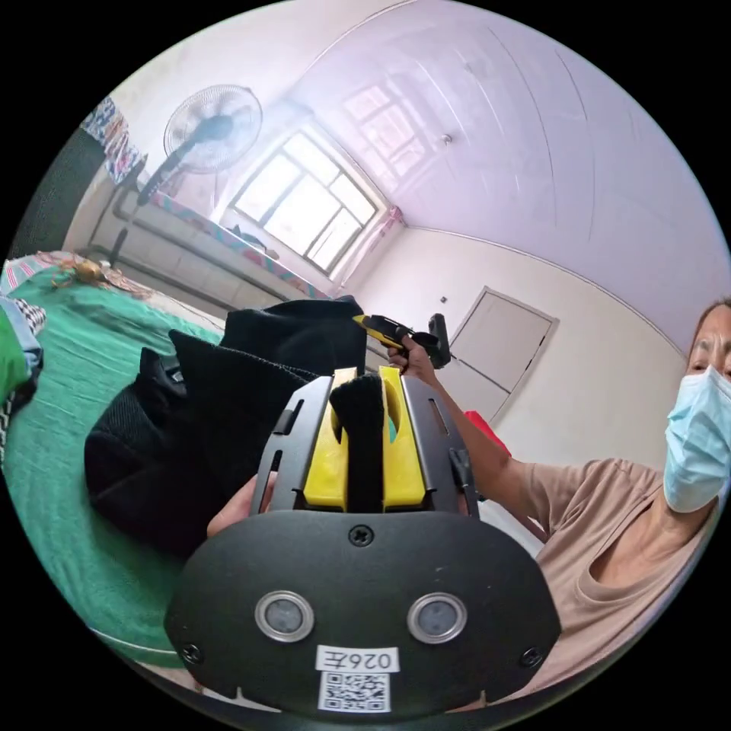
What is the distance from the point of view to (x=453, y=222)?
2967 millimetres

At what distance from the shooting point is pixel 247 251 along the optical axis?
1109 mm

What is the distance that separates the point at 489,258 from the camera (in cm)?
271.1

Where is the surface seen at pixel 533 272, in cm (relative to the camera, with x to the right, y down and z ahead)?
(229.1, -139.5, 227.7)

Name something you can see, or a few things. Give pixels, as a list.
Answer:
- black jacket (221,411)
- green bed cover (53,487)

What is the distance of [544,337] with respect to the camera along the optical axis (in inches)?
79.02

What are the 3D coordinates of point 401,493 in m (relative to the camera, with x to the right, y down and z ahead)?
(0.011, 0.039, 0.064)

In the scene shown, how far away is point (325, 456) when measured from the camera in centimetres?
7.5

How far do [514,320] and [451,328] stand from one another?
0.84 meters

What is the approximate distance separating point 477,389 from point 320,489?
103.40 inches

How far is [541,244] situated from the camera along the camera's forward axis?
2.06m

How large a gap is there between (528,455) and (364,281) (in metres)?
3.84

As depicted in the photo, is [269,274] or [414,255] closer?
[269,274]

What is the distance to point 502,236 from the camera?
2495 millimetres

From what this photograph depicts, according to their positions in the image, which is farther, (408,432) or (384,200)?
(384,200)

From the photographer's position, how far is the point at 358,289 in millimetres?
3947

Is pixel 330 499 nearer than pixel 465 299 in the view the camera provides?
Yes

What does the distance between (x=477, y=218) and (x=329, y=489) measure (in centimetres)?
382.9
